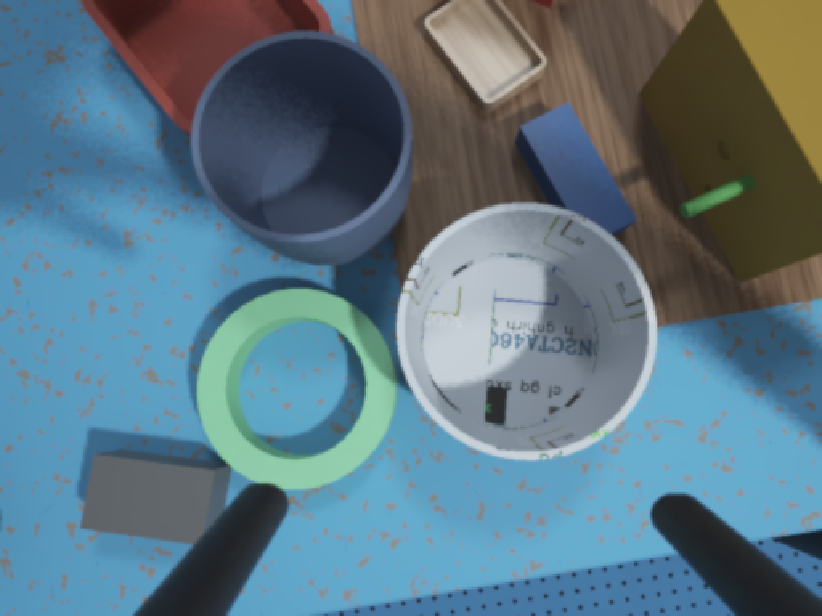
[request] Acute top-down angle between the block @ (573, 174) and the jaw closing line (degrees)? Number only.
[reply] 62
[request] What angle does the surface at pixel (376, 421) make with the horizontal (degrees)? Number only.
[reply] 1
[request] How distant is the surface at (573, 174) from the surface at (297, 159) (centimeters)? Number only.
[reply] 16.0
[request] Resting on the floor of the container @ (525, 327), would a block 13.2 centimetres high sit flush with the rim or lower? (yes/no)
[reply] no
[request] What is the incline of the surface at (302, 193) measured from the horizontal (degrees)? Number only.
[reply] 0
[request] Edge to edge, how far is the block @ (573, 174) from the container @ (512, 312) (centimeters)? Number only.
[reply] 1.0
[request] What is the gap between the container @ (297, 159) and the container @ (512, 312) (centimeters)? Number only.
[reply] 2.5
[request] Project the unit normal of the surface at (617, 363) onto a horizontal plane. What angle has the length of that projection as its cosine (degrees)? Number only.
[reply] 7
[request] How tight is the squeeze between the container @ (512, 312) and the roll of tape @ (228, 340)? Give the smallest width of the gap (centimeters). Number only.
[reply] 1.0
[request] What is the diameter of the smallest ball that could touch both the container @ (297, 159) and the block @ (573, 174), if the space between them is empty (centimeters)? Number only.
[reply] 6.6
